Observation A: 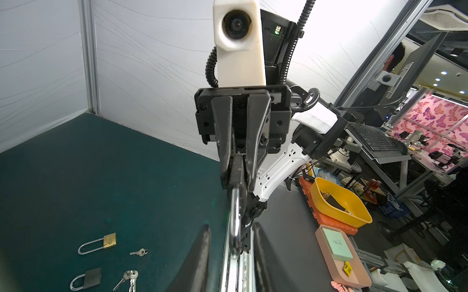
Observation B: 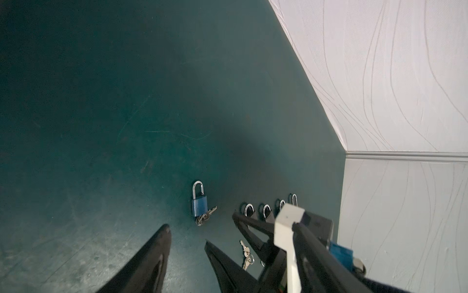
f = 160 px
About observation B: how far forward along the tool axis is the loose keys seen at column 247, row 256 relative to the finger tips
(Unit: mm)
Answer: 139
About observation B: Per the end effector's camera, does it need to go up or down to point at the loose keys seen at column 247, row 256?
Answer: down
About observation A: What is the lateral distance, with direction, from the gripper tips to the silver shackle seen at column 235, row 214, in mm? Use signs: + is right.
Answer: 3
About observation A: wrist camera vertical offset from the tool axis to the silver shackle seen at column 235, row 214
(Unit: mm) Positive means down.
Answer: -10
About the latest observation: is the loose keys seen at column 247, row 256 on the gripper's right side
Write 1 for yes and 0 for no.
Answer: 1
